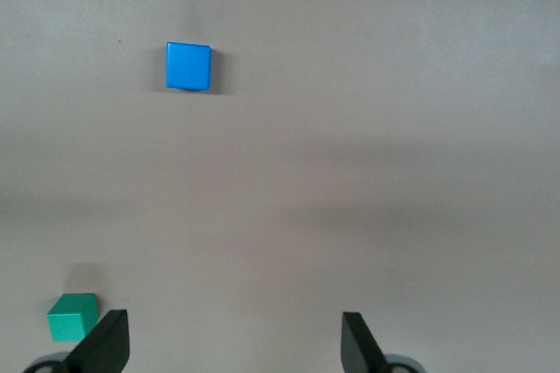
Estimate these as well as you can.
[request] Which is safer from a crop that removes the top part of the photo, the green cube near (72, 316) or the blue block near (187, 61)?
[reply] The green cube
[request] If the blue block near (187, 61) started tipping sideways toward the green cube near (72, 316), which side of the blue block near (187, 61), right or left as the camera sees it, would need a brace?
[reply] Left
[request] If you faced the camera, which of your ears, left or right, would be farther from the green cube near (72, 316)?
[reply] Left
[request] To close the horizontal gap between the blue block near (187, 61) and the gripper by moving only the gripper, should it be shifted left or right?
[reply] Left
